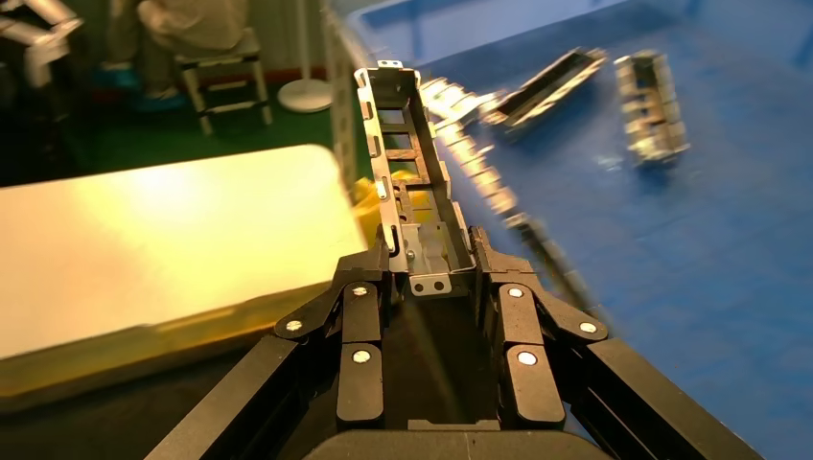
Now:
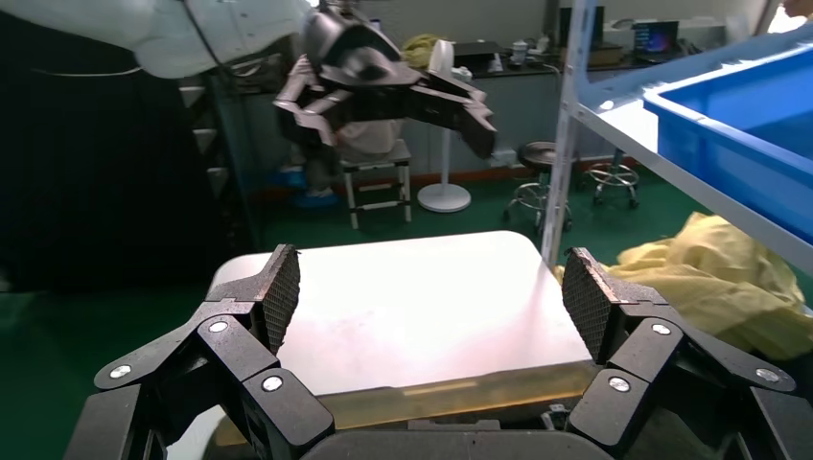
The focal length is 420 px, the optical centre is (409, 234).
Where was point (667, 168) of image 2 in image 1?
hidden
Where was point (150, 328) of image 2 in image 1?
out of view
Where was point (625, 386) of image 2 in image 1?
on the gripper
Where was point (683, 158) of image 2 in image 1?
hidden
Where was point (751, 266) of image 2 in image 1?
hidden
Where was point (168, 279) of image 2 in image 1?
out of view
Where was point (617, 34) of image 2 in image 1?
out of view
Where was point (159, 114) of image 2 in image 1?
out of view
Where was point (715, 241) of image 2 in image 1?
hidden
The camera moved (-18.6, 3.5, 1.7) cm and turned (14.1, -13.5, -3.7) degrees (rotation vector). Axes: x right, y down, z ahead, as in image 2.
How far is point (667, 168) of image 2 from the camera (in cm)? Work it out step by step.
In image 1: hidden, so can't triangulate
Estimated depth ≈ 42.8 cm
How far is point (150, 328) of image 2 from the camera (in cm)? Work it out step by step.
In image 1: out of view, so can't triangulate
Estimated depth ≈ 197.4 cm
